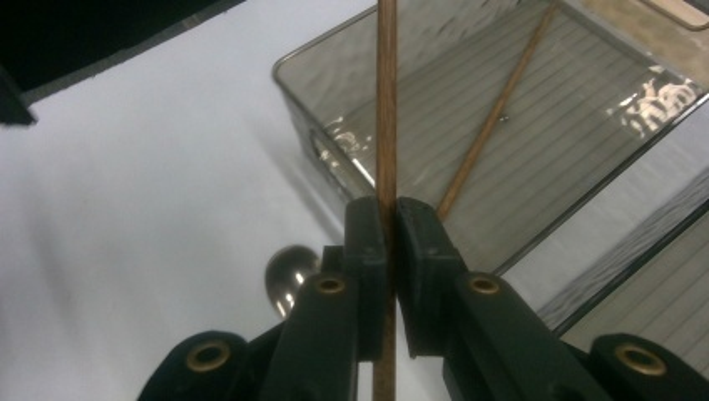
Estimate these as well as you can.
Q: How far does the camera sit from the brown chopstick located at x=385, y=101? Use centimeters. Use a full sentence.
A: From the lens, the brown chopstick located at x=385, y=101 is about 9 centimeters away.
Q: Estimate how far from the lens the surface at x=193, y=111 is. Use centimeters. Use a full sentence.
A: The surface at x=193, y=111 appears at a camera distance of 28 centimeters.
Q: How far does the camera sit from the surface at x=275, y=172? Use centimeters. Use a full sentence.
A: The camera is separated from the surface at x=275, y=172 by 26 centimeters.
